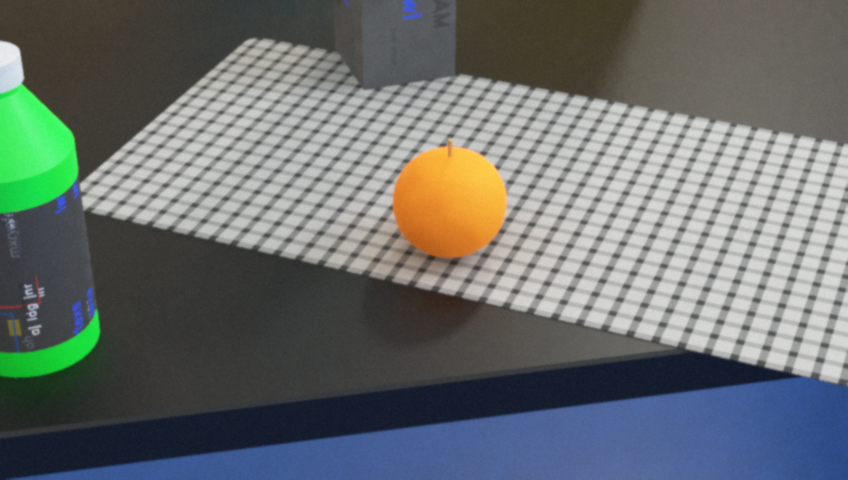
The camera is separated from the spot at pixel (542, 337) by 80.3 centimeters.
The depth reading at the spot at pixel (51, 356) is 77.3 centimeters.
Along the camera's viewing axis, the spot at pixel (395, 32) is 102.2 centimeters out.
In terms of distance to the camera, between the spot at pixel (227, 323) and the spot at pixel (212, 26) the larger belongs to the spot at pixel (212, 26).
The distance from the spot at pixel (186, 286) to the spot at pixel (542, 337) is 19.6 centimeters.
